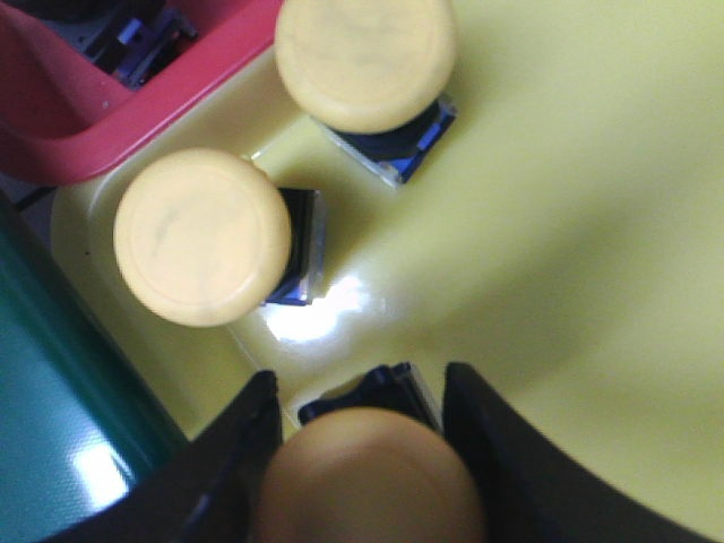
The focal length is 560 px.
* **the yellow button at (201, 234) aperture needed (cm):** 3.8
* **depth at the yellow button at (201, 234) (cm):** 11.9
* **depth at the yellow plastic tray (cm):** 18.5
